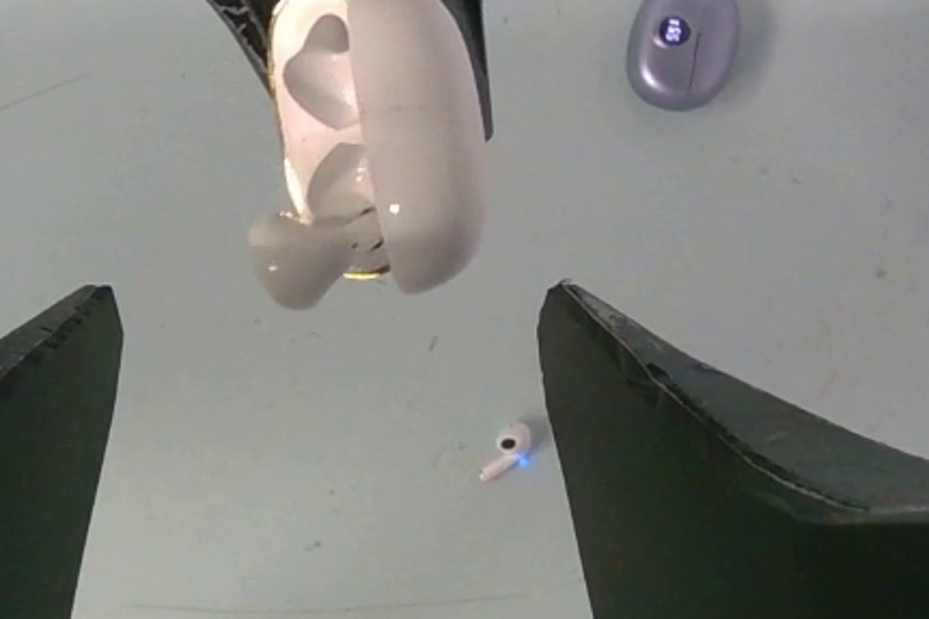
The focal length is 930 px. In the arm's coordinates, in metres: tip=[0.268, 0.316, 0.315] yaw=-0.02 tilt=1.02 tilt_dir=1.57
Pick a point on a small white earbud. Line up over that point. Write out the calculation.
Small white earbud: at (511, 441)
Going straight down, the gripper lands at: (331, 305)
Offset right in the image ≈ 0.073 m
Offset up in the image ≈ -0.057 m
Image right, in the arm's axes = (cos(yaw), sin(yaw)) = (cos(-0.02), sin(-0.02)) = (1.000, -0.020)
Image up, in the arm's axes = (-sin(yaw), cos(yaw)) = (0.020, 1.000)
Move = offset right × image right + offset up × image up = 0.073 × (1.000, -0.020) + (-0.057) × (0.020, 1.000) = (0.072, -0.058) m
Target = tip + move = (0.268, 0.316) + (0.072, -0.058) = (0.340, 0.258) m
Length of the move = √(0.072² + (-0.058)²) = 0.092 m
Lined up before the move (within 0.02 m)? 0.092 ≥ 0.02, so no
